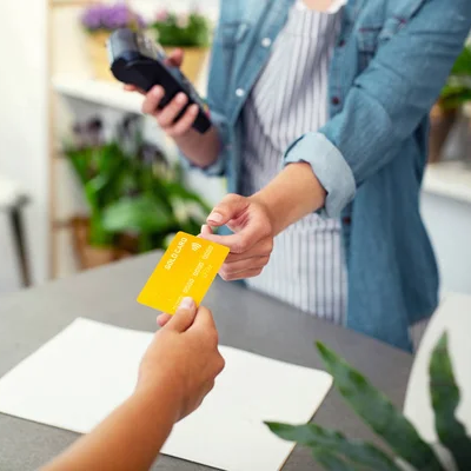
Query: narrower than 0.4m, the small plant in pot at [128, 194]?
Result: yes
Query: Give the depth of the small plant in pot at [128, 194] relative to the camera. Round it.
Result: 3.2m
